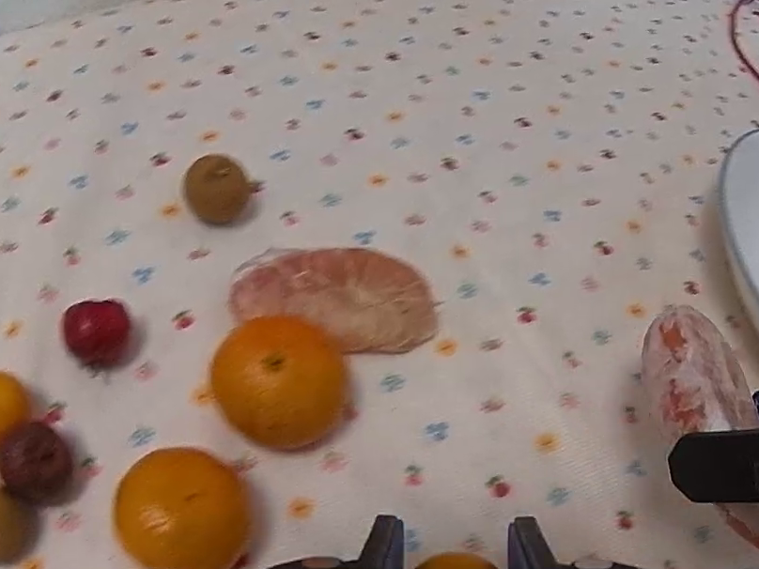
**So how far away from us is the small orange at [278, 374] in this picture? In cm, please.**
19.7 cm from the camera.

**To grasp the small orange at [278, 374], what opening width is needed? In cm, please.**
Somewhere near 4.2 cm.

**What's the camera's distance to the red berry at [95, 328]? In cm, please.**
It's roughly 20.4 cm from the lens.

